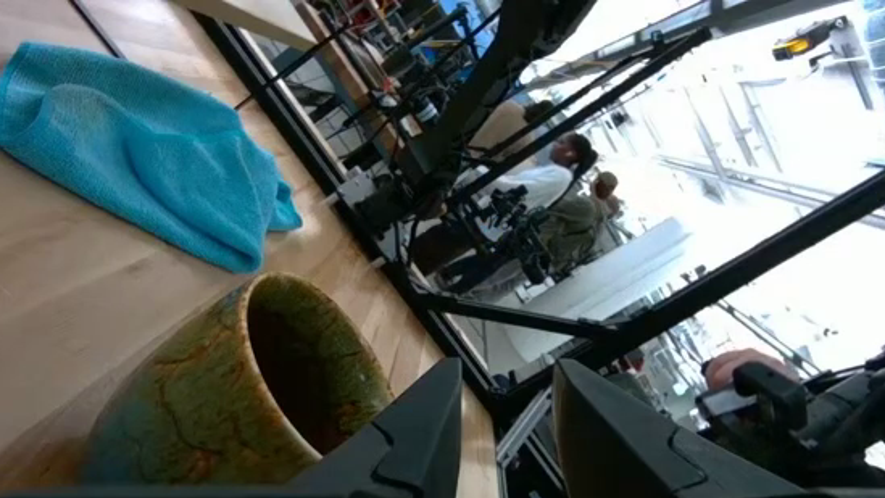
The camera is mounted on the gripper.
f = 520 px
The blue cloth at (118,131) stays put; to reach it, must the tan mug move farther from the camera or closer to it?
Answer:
farther
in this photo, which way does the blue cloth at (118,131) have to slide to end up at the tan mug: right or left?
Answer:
right
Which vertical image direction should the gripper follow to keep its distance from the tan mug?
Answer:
up
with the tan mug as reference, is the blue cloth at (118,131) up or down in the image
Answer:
up
